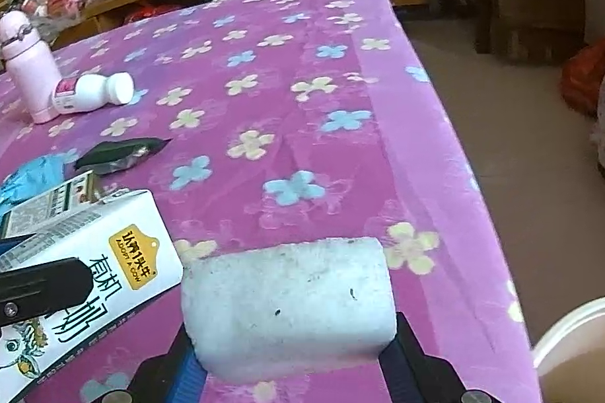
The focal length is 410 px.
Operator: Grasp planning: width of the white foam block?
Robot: around 3.5 cm
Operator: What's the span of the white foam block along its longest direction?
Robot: around 5.5 cm
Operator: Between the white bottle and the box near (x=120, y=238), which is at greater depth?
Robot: the white bottle
